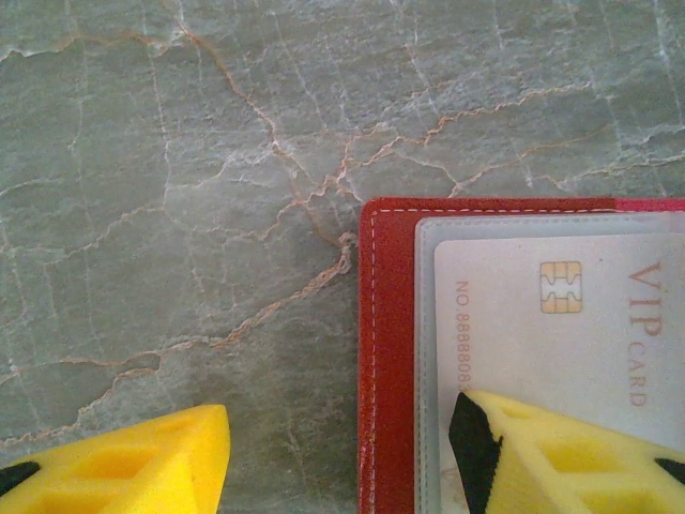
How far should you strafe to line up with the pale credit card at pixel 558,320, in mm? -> right: 47 mm
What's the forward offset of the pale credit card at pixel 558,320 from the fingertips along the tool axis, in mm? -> 8 mm
